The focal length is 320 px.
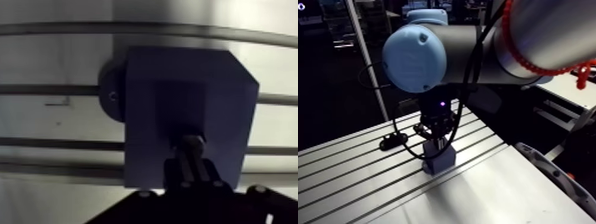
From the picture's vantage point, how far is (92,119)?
256 millimetres

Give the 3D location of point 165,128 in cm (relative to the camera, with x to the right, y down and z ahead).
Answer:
(0.9, 0.9, 18.1)

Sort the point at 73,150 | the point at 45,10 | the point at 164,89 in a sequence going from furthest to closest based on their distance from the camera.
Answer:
1. the point at 73,150
2. the point at 45,10
3. the point at 164,89

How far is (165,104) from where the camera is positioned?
17.6 cm

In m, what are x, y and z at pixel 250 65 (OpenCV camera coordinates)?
(0.078, -0.036, 0.239)

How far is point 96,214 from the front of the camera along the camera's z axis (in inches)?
11.28

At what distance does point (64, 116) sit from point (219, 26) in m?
0.140

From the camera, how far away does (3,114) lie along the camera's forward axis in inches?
9.91

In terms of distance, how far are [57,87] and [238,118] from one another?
0.472 feet

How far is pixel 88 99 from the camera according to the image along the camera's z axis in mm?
248

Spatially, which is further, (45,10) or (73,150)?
(73,150)

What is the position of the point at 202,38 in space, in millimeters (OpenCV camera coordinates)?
(39, -54, 230)

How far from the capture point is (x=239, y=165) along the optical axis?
0.192m

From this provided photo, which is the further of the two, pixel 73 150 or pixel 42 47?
pixel 73 150

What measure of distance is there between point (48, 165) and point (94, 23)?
13.4 cm

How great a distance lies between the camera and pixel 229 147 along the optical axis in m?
0.187

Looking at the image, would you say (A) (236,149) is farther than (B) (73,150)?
No

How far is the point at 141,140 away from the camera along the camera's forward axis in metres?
0.184

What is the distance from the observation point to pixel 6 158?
0.274 meters

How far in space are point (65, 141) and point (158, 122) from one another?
122mm

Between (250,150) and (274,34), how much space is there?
0.105 m

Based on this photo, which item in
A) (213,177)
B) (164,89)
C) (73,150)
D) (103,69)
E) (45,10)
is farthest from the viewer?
(73,150)

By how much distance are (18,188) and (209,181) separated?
0.202m
